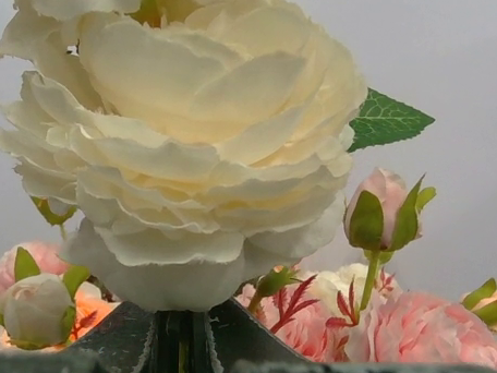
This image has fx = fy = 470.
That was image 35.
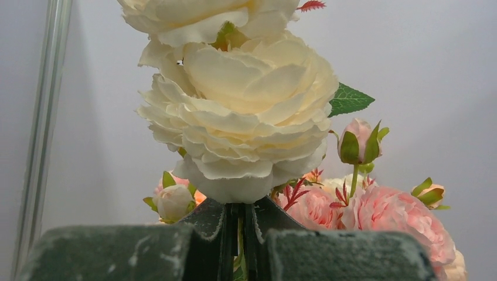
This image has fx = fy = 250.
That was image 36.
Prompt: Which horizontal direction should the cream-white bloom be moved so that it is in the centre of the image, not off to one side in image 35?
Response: right

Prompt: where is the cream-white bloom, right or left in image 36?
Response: left

